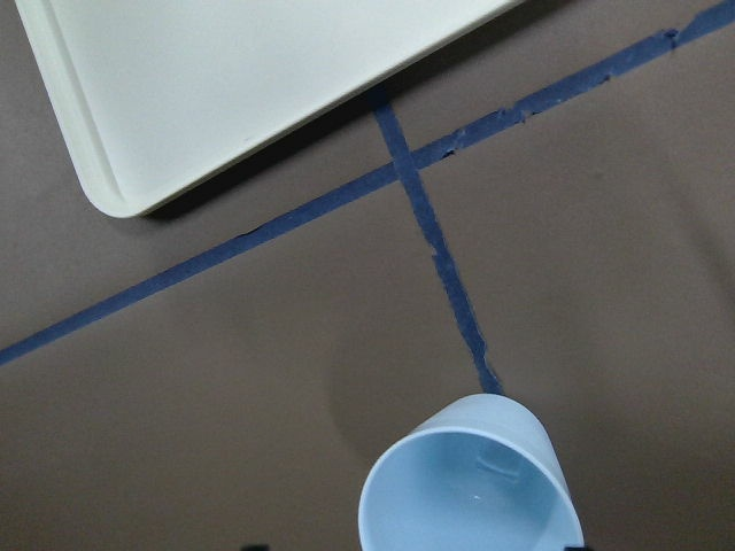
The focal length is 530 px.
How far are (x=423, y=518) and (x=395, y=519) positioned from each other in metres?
0.019

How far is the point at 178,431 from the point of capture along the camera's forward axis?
31.9 cm

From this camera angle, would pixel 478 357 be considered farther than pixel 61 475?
No

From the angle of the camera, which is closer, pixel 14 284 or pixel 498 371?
pixel 498 371

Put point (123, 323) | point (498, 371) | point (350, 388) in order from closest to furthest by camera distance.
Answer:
point (498, 371) → point (350, 388) → point (123, 323)

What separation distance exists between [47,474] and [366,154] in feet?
0.991

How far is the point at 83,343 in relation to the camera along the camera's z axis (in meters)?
0.339

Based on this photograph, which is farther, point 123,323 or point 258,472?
point 123,323

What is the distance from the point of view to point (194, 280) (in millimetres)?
309

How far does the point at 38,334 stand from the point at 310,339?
7.75 inches

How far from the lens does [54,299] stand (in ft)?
1.130

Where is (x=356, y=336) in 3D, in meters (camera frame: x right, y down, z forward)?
(-0.006, 0.033, 0.279)

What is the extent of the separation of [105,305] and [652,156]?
1.027 ft

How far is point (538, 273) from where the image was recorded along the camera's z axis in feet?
0.815

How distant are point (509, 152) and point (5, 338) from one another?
1.141 feet

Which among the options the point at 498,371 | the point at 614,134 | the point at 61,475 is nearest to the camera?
the point at 614,134

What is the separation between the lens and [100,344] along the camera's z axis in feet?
1.096

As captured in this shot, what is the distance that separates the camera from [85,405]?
0.341 metres

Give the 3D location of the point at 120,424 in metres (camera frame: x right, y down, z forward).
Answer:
(-0.156, 0.094, 0.332)

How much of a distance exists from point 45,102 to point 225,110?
13.6cm

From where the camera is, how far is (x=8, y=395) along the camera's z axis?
36.2 cm

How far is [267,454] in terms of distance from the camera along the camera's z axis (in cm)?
30.0

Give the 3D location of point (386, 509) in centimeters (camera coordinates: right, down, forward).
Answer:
(0.7, 9.3, 21.0)
